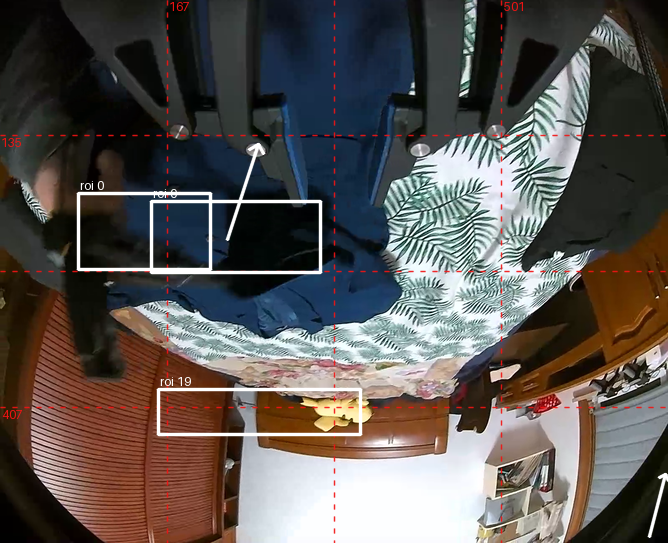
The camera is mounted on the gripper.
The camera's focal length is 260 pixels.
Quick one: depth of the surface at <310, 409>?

64.9 inches

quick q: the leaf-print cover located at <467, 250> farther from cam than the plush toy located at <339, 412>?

no

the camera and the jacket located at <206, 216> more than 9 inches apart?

yes

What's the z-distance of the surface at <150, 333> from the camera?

28.4 inches

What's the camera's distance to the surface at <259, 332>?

23.9 inches

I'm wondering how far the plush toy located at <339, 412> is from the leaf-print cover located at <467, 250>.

60.3 inches

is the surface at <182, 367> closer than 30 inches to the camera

no

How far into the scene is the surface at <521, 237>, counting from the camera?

11.2 inches

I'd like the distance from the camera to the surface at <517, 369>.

46.3 inches

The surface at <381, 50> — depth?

5.1 inches

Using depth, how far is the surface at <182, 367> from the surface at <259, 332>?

37.2 inches

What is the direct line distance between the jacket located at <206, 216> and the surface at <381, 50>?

11.0 inches

